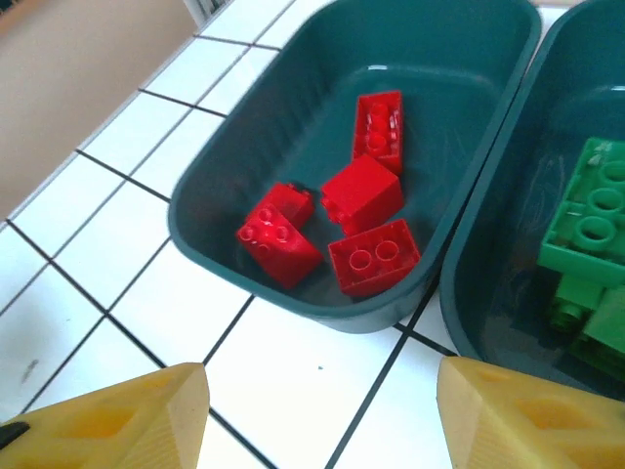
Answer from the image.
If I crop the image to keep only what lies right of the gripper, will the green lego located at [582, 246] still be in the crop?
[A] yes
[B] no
A
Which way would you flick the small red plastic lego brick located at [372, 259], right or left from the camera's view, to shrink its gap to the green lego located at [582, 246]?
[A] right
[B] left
A
